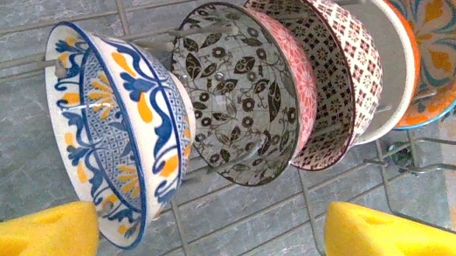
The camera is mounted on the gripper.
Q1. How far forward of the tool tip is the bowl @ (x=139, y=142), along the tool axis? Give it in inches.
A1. 1.8 inches

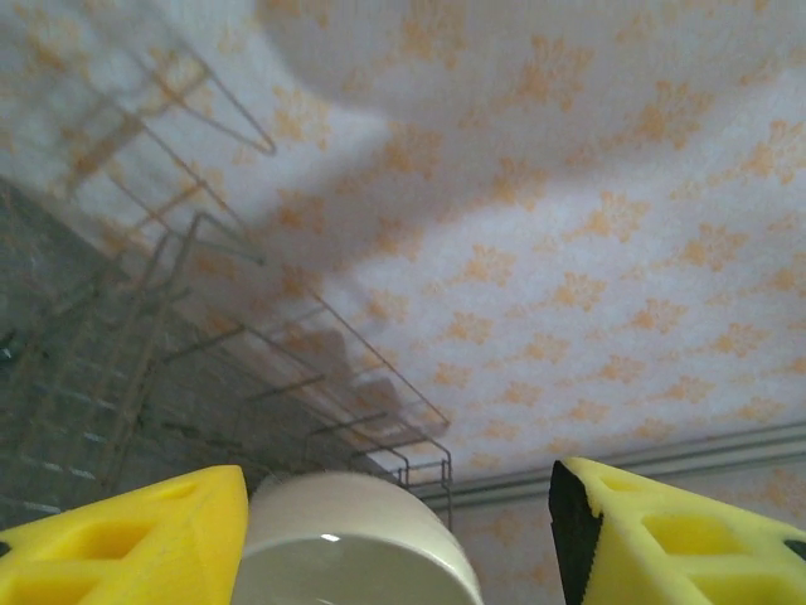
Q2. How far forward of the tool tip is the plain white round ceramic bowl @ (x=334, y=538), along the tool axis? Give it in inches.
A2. 1.6 inches

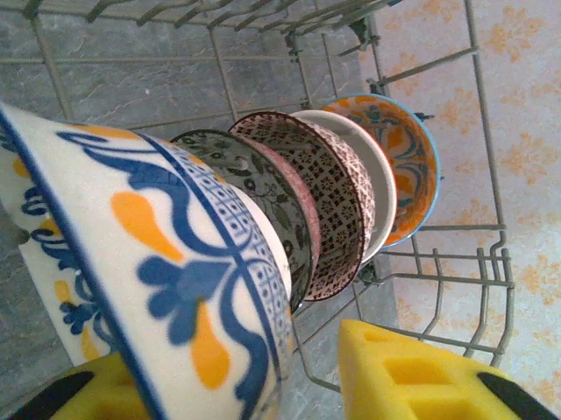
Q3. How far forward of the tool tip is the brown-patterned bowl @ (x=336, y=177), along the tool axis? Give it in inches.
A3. 3.6 inches

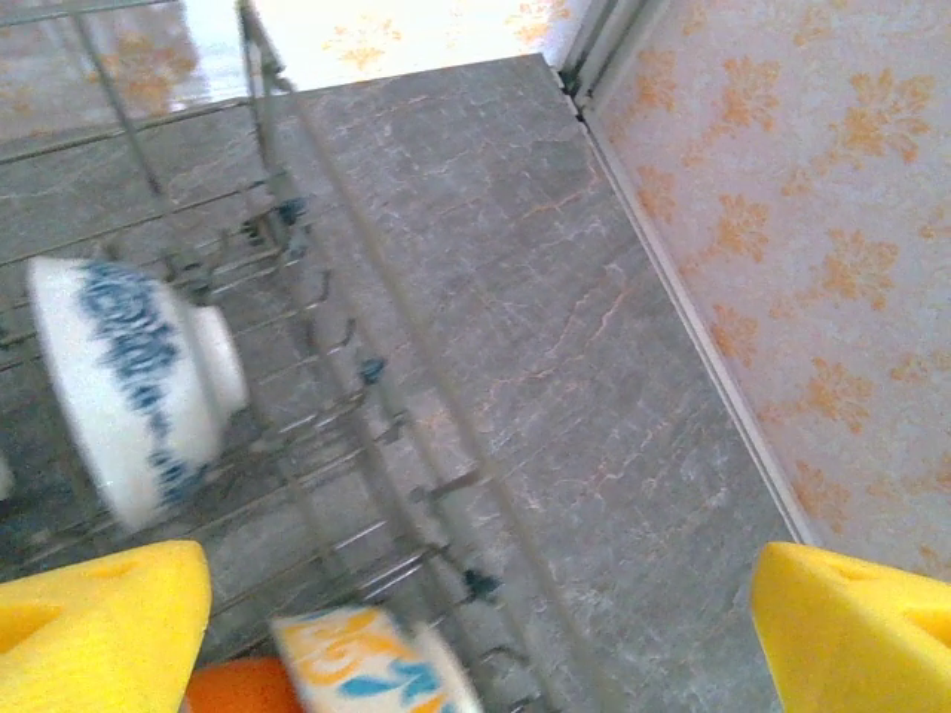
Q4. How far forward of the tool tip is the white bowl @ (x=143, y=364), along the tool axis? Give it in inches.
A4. 4.3 inches

